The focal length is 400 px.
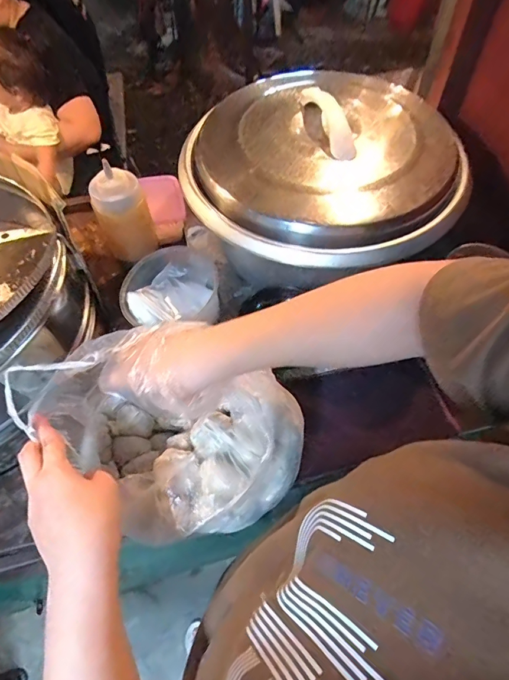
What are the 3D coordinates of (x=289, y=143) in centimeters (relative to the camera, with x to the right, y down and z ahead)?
(4.8, -27.3, 56.4)

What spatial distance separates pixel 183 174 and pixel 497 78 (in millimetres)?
626

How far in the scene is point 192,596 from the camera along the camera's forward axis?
4.188 feet

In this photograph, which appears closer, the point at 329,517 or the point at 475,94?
the point at 329,517

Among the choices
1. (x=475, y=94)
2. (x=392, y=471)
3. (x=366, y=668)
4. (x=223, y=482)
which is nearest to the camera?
(x=366, y=668)

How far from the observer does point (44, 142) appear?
1.198 metres

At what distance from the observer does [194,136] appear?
0.619 metres

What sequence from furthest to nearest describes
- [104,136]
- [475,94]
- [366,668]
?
[104,136]
[475,94]
[366,668]

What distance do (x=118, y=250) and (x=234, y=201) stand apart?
0.669 ft

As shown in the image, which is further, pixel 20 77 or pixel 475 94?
pixel 20 77

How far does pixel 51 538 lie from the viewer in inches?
12.43

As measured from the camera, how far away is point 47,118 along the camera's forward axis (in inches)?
48.30

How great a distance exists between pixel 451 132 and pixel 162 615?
1.458 meters

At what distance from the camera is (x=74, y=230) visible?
30.62 inches

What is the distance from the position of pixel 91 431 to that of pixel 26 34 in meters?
1.231

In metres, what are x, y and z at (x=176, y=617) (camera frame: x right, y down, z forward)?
(-0.243, 0.864, 1.262)

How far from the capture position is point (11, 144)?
1.229m

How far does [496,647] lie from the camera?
0.513 feet

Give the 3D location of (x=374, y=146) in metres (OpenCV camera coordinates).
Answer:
(0.176, -0.285, 0.594)

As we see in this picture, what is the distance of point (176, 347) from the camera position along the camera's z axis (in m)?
0.399

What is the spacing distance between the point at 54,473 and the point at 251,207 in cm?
37.9

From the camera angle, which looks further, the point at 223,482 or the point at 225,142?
the point at 225,142

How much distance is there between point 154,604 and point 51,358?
1084 millimetres
